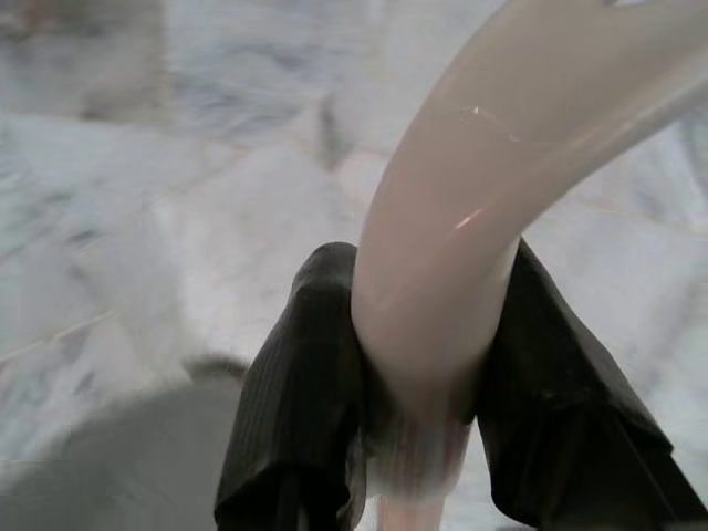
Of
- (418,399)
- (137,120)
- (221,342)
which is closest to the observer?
(418,399)

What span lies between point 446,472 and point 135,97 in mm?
898

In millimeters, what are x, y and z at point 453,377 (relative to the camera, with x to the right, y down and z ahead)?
(14, 17, 62)

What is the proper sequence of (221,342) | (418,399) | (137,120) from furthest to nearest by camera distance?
(137,120) > (221,342) > (418,399)

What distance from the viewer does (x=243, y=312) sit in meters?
0.667

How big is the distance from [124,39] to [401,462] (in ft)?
3.190

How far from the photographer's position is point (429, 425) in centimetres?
6.8

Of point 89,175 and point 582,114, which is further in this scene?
point 89,175

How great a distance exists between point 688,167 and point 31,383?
107.0cm

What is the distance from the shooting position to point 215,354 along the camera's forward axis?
65.7 cm

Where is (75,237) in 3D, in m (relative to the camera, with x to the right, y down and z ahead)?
(-0.458, -0.033, 0.737)

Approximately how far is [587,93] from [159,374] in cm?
69.7

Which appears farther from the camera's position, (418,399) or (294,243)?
(294,243)

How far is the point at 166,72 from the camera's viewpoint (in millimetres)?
812

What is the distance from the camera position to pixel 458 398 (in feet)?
0.215

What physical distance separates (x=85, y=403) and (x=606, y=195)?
862 millimetres

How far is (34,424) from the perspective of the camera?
654mm

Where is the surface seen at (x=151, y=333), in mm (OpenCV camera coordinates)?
(-302, 113, 666)

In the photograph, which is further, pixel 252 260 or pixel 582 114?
pixel 252 260

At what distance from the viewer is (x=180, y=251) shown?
0.696m

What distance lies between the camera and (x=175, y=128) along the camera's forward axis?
78.7 cm

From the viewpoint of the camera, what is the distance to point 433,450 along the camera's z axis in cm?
7.5

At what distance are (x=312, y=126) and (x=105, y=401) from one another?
1.705ft
